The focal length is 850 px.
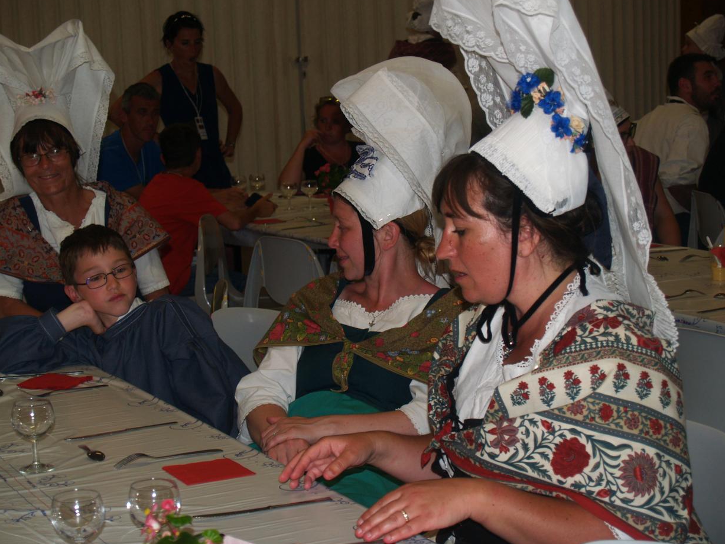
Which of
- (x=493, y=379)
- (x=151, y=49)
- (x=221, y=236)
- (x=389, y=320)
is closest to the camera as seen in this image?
(x=493, y=379)

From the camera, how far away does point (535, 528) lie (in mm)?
1545

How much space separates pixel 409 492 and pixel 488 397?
43cm

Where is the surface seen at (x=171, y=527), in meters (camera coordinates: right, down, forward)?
(-0.28, 0.37, 1.24)

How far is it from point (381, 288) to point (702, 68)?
14.7 ft

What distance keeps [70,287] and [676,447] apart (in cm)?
205

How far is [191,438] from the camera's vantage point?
2.03 meters

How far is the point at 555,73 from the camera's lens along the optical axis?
1716mm

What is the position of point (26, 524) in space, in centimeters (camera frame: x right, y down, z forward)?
(-63, 47, 159)

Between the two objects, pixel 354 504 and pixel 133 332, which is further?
pixel 133 332

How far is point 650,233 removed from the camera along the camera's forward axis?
5.54 ft

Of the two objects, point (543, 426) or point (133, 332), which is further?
point (133, 332)

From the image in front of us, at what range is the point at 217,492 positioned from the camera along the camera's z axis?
5.59ft

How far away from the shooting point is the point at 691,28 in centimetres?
904

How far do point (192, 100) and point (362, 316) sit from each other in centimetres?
476

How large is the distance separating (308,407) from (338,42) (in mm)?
6310

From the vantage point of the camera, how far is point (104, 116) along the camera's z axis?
3596 mm

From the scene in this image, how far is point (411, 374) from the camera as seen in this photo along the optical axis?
7.80 ft

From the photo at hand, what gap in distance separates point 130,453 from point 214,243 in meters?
3.01

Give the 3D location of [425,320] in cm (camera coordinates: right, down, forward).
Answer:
(18, 14, 245)

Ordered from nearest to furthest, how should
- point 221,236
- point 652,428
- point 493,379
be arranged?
point 652,428 → point 493,379 → point 221,236

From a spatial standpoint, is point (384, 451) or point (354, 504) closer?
point (354, 504)

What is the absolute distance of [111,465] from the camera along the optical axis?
6.16 ft
